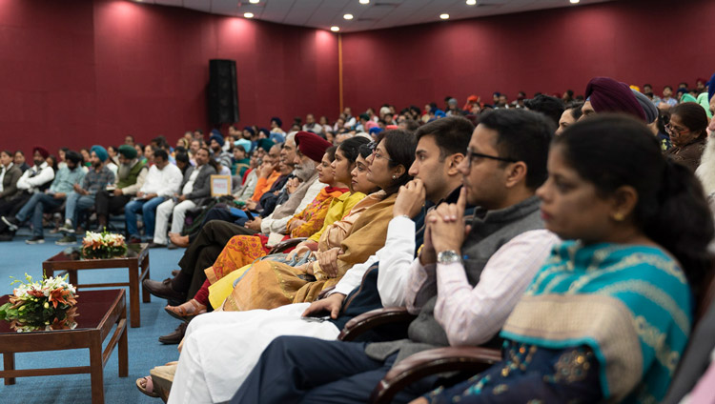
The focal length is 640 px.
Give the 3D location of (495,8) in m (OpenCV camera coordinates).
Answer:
(3.22, -4.53, 14.94)

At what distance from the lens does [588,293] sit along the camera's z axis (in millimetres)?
1096

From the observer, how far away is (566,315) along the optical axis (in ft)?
3.65

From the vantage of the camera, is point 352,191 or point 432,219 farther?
point 352,191

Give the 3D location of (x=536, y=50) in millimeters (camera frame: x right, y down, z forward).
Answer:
(4322, -3676, 15461)

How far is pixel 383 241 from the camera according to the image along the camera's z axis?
251 centimetres

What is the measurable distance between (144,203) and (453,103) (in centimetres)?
680

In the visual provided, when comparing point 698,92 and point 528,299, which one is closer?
point 528,299

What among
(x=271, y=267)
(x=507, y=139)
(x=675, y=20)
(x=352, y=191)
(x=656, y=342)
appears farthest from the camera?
(x=675, y=20)

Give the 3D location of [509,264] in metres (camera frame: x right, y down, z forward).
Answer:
(0.35, 0.14, 1.46)

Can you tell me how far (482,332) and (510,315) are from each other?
16 cm

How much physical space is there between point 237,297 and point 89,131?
1124cm

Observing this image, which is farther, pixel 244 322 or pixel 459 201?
pixel 244 322

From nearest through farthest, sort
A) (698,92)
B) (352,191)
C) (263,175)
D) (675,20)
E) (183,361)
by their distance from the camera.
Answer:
1. (183,361)
2. (352,191)
3. (263,175)
4. (698,92)
5. (675,20)

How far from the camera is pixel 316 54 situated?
16734mm

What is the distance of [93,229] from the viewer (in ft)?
28.9

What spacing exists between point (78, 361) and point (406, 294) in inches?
91.5

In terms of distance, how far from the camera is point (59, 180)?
29.4 ft

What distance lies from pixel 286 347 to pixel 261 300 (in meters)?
1.02

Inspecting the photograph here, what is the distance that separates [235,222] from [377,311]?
3389 millimetres

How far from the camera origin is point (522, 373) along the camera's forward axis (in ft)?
3.92

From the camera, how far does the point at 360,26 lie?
54.4ft

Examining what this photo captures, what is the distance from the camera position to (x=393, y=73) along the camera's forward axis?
17141 mm
